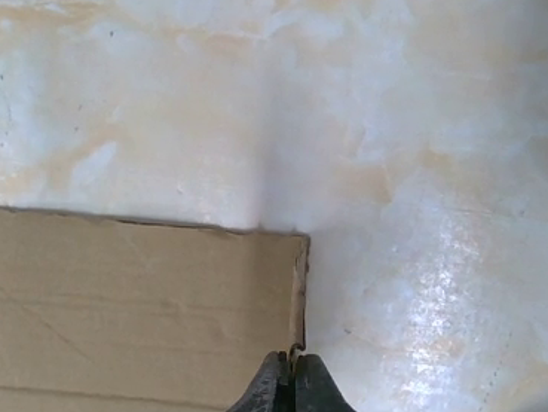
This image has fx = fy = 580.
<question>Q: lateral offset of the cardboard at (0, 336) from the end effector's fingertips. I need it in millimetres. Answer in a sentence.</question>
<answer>The arm's lateral step to align the jaws with the cardboard at (0, 336) is 93 millimetres to the left.</answer>
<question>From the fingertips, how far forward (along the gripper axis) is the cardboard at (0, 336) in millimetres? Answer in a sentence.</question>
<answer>In the pointing direction, the distance still to close between the jaws and the cardboard at (0, 336) is 27 millimetres.</answer>
